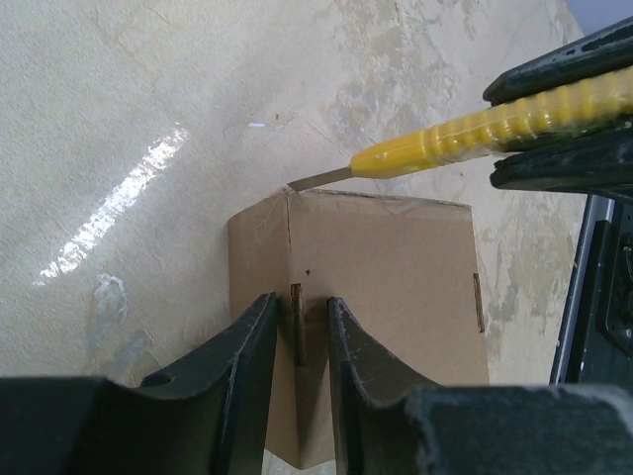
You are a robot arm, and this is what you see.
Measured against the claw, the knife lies right.
